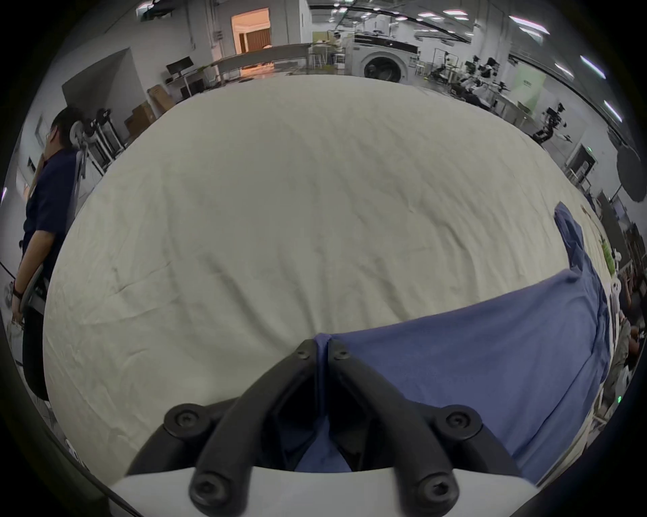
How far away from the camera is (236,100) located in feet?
1.156
